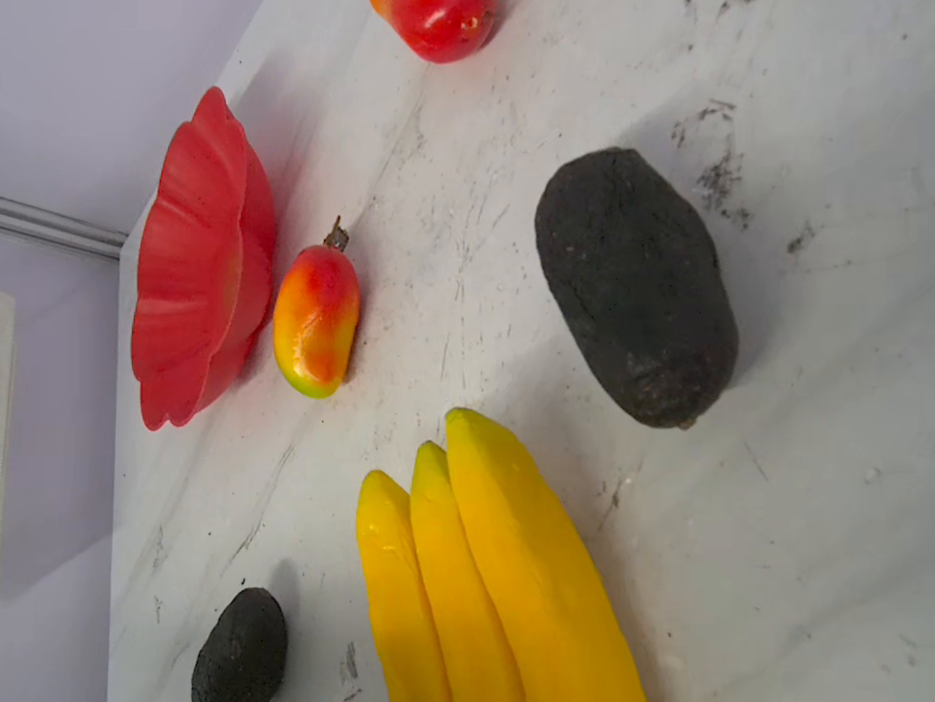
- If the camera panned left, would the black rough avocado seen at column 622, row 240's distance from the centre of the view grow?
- Yes.
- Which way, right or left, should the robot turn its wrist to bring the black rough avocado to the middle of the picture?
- Right.
